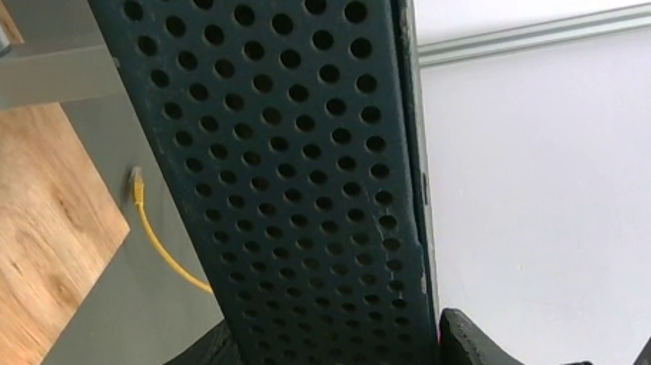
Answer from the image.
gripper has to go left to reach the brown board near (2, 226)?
yep
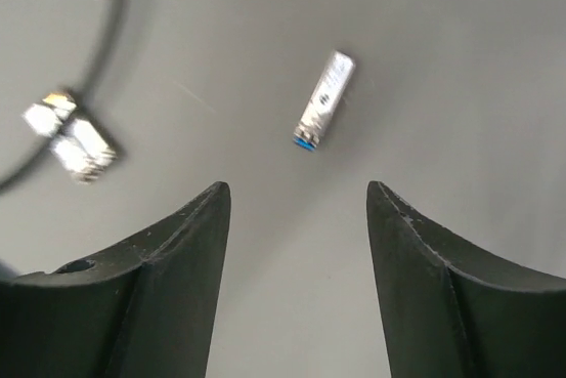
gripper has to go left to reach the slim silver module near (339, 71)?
nope
